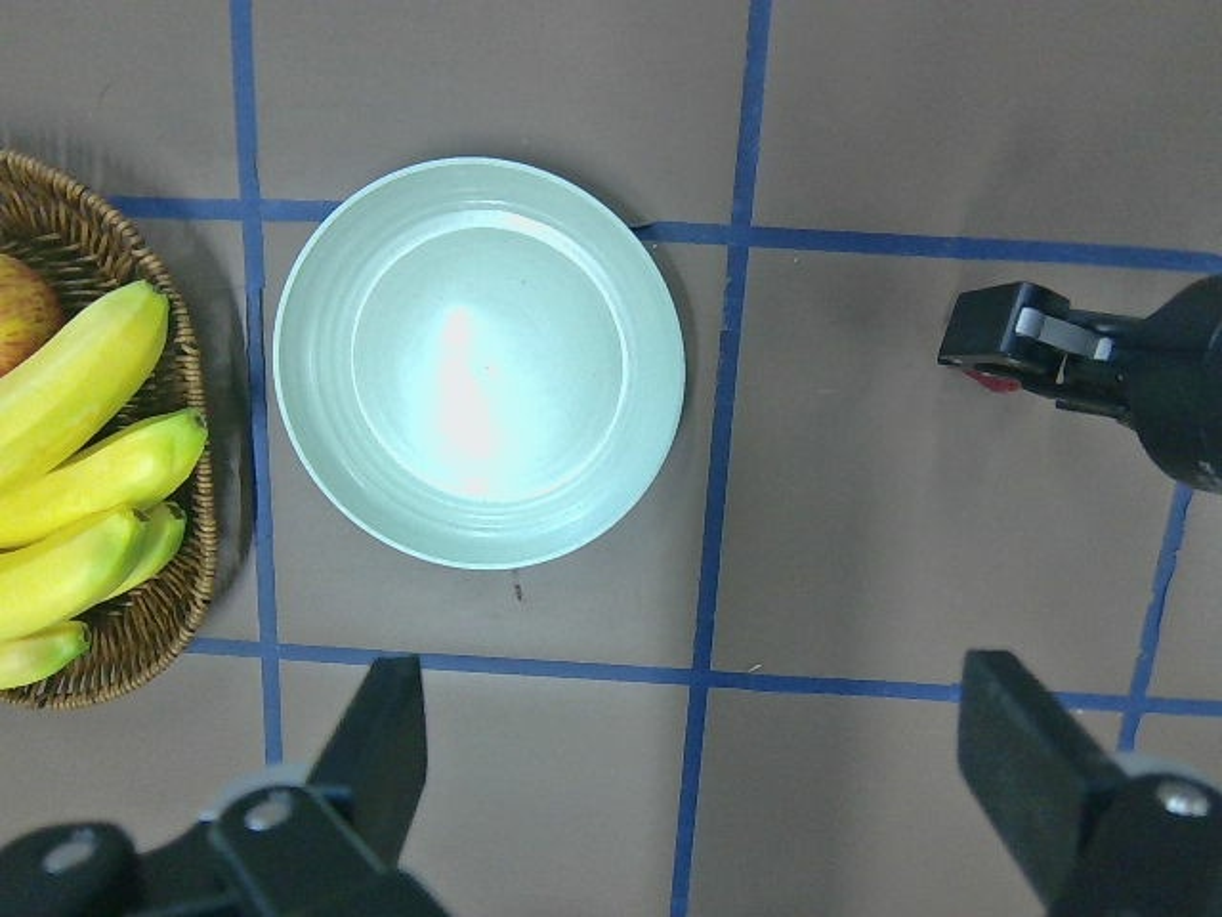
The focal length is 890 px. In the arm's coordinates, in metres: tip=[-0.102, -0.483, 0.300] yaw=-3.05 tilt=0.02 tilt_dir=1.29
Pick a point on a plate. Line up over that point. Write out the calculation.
Plate: at (478, 342)
Where the gripper would land: (667, 403)
Offset right in the picture: about -0.093 m
Offset up in the picture: about 0.030 m
Picture right, in the arm's axes = (cos(yaw), sin(yaw)) = (cos(-3.05), sin(-3.05)) = (-0.996, -0.091)
Picture up, in the arm's axes = (-sin(yaw), cos(yaw)) = (0.091, -0.996)
Move = offset right * picture right + offset up * picture up = -0.093 * (-0.996, -0.091) + 0.030 * (0.091, -0.996) = (0.095, -0.021) m
Target = tip + move = (-0.102, -0.483) + (0.095, -0.021) = (-0.007, -0.504) m
Distance to move = sqrt(0.095^2 + (-0.021)^2) = 0.097 m
Lined up already (within 0.02 m)? 0.097 >= 0.02, so no
